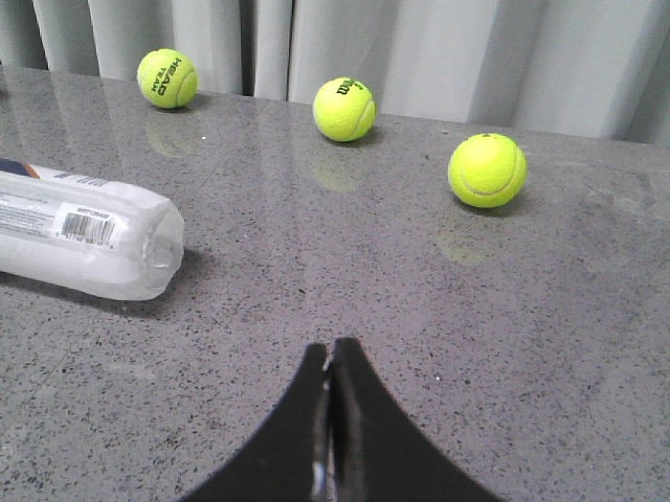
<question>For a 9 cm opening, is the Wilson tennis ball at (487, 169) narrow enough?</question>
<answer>Yes</answer>
